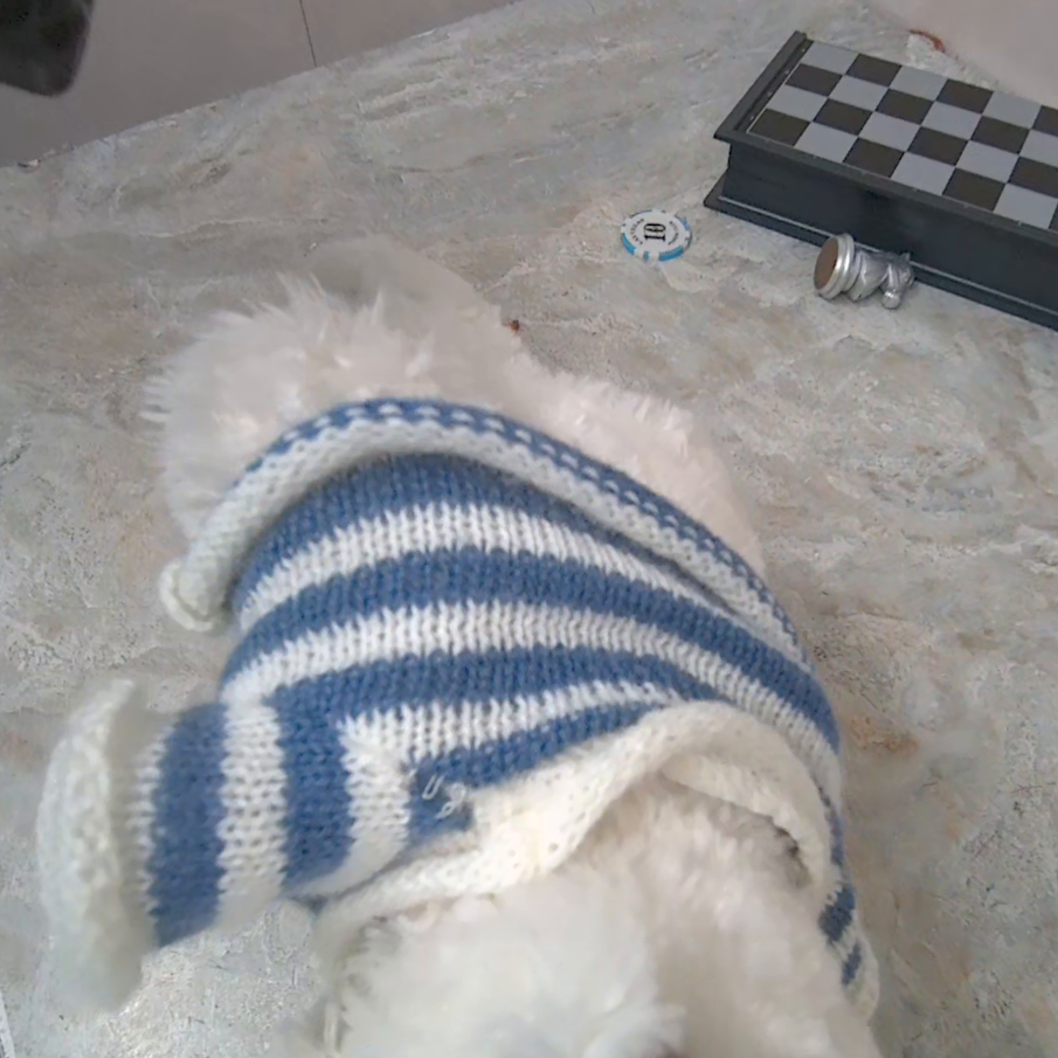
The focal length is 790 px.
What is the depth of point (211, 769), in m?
0.103
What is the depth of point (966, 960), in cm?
27.2
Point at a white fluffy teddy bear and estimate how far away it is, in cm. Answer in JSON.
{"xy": [506, 749], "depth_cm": 11.1}
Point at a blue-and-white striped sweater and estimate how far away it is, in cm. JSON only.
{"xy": [476, 603], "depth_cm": 11.5}
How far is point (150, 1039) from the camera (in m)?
0.260
